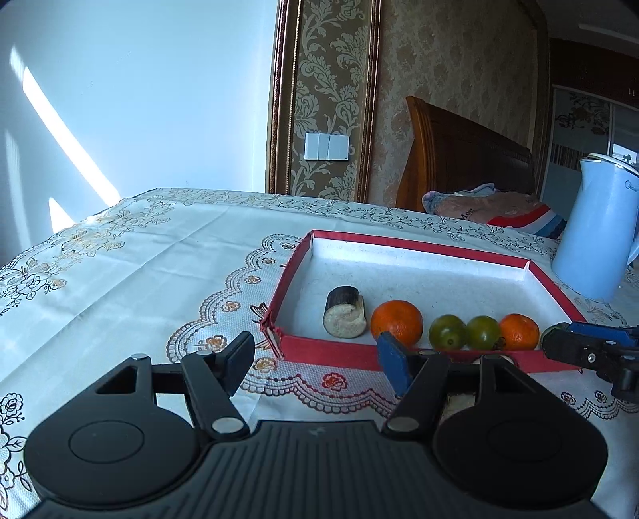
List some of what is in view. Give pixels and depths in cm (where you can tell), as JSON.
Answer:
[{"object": "cushion", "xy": [491, 207], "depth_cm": 114.3}, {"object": "patterned tablecloth", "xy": [139, 271], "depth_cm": 31.3}, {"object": "light blue kettle", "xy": [594, 240]}, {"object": "red-rimmed tray", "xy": [332, 353], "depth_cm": 20.1}]

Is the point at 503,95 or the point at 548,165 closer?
the point at 503,95

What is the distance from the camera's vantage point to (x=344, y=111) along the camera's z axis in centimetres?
92.8

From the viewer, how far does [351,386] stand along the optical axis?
7.93 inches

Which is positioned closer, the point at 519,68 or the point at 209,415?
the point at 209,415

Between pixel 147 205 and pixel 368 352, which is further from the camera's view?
pixel 147 205

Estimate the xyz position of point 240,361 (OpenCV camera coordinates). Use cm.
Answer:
(-3.3, 4.2, 12.2)

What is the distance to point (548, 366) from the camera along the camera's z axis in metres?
0.20

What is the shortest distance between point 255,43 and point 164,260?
0.74 m

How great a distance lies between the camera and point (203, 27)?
0.61 m

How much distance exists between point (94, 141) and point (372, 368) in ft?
2.88

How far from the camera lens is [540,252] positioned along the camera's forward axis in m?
0.49

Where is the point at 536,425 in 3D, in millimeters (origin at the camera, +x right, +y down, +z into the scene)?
(51, 37, 47)

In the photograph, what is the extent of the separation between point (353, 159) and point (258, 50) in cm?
51.1

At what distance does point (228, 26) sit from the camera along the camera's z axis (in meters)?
0.64

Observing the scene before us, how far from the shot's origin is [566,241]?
0.38m

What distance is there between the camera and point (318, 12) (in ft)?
2.31

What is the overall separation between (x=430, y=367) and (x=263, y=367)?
0.483ft
